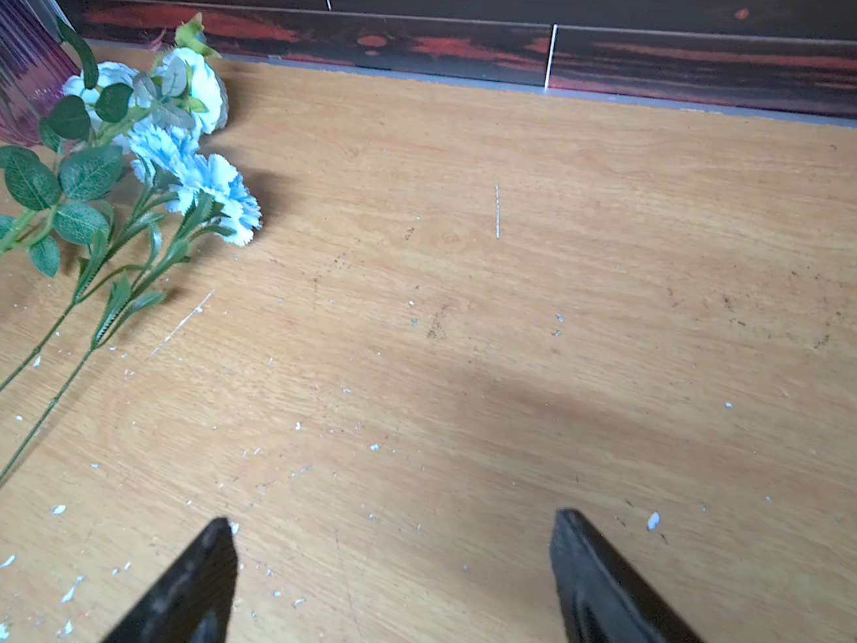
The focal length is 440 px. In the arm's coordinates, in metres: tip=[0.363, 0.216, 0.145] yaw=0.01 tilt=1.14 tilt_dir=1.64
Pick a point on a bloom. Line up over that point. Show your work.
Bloom: at (208, 91)
Going straight down, the gripper lands at: (422, 601)
Error right in the picture ≈ -0.179 m
Error up in the picture ≈ 0.362 m
Picture right, in the arm's axes = (cos(yaw), sin(yaw)) = (cos(0.01), sin(0.01)) = (1.000, 0.010)
Picture up, in the arm's axes = (-sin(yaw), cos(yaw)) = (-0.010, 1.000)
Move = error right · picture right + error up · picture up = -0.179 · (1.000, 0.010) + 0.362 · (-0.010, 1.000) = (-0.183, 0.360) m
New position = tip + move = (0.363, 0.216) + (-0.183, 0.360) = (0.180, 0.576) m
Distance to move = √((-0.183)² + 0.360²) = 0.404 m
Lined up already (within 0.02 m)? 0.404 ≥ 0.02, so no
